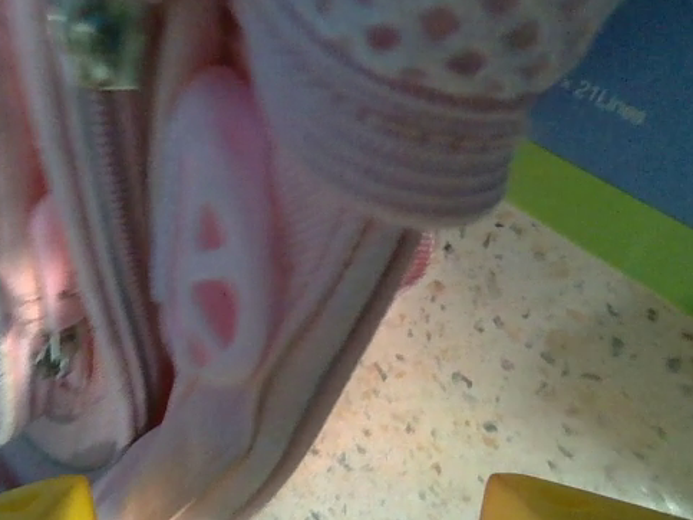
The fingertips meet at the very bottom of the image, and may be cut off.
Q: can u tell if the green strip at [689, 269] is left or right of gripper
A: right
